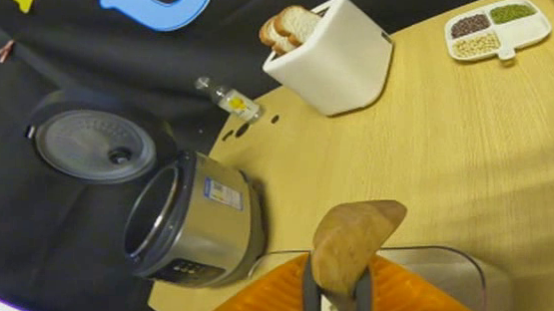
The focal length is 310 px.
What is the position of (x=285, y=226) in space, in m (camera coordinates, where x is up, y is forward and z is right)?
(-0.116, 0.426, 0.010)

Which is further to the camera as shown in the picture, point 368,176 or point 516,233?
point 368,176

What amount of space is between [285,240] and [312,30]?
0.341 meters

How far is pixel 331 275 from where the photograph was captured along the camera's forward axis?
112mm

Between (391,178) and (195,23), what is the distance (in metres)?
0.714

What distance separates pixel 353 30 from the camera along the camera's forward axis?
395 millimetres

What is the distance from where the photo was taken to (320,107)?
0.476 meters

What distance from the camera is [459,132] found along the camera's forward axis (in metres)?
0.283

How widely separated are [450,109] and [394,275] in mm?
279

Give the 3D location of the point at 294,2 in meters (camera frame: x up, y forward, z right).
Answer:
(0.402, 0.616, 0.025)

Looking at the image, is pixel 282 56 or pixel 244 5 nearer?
pixel 282 56

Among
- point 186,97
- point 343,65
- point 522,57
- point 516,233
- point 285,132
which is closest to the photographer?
point 516,233

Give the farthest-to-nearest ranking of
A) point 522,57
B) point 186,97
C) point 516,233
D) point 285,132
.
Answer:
point 186,97, point 285,132, point 522,57, point 516,233

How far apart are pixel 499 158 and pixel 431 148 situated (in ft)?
0.284

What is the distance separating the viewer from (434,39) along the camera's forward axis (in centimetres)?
40.1

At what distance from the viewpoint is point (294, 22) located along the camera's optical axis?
0.397 metres

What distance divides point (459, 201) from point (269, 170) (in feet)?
1.188

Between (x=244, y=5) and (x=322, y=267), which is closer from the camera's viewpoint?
(x=322, y=267)

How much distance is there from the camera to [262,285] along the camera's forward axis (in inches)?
4.41

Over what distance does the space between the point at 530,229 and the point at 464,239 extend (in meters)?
0.064

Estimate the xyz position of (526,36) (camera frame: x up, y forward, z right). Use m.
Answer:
(0.175, 0.247, 0.302)

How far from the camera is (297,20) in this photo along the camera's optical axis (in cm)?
39.7

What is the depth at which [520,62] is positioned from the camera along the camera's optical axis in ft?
0.818
